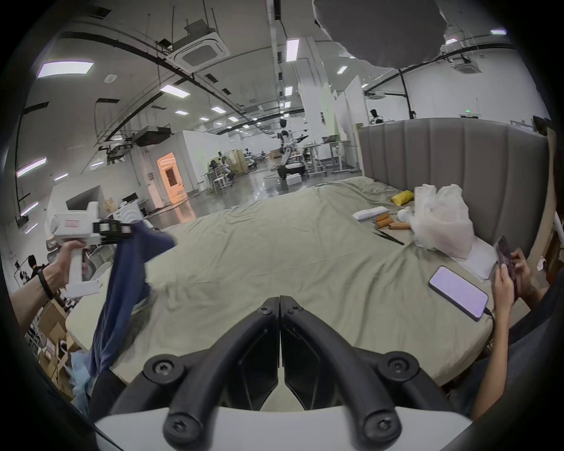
Let me check the distance from the yellow pouch near (403, 196) to the surface at (249, 298). In feet, please.
=> About 2.3 feet
Is the yellow pouch near (403, 196) nearer the camera than the surface at (333, 159), or is it the reverse?
=> The yellow pouch near (403, 196)
Which is farther away in this picture, the surface at (249, 298) or the surface at (359, 210)?
=> The surface at (359, 210)
What's the distance between the surface at (333, 159) and the surface at (286, 85), in feet?
=> About 13.8 feet
The surface at (145, 170) — depth, in feet?
=> About 18.0 feet
does the surface at (286, 85) sit closer to the lens than the surface at (181, 262) does
Answer yes or no.
=> No
